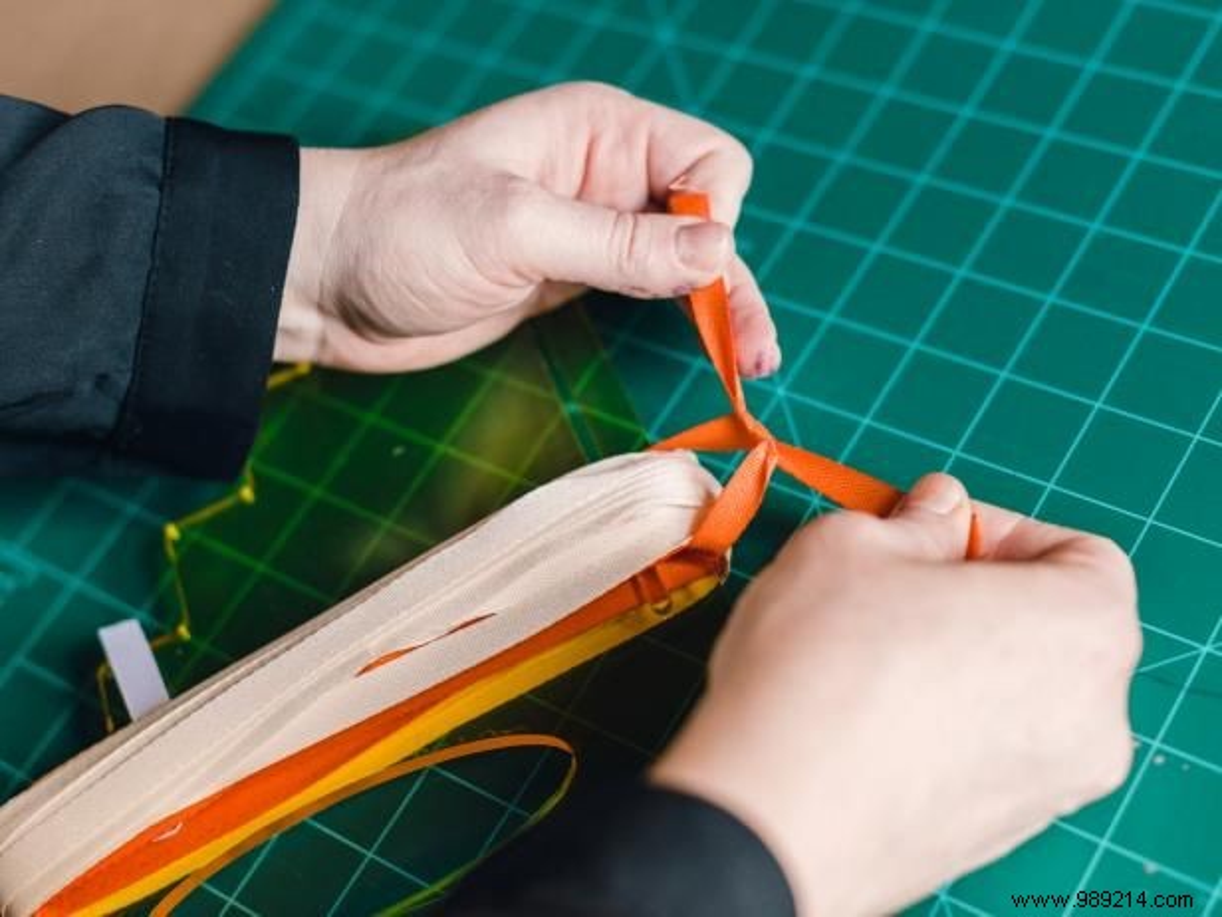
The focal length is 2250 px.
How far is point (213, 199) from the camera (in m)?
0.670
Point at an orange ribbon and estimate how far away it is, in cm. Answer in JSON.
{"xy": [756, 433], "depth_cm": 63.9}
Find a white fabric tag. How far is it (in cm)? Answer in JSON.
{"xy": [133, 667], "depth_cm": 67.9}
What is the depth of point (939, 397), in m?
0.671
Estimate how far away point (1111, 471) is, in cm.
64.5
